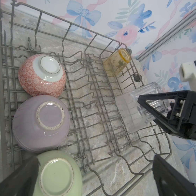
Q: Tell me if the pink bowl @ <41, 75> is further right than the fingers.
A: no
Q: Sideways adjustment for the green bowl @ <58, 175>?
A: left: 5.6 centimetres
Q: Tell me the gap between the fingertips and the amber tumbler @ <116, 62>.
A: 41.2 centimetres
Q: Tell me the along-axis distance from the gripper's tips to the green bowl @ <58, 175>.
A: 4.7 centimetres
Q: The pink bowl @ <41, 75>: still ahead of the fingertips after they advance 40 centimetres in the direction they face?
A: no
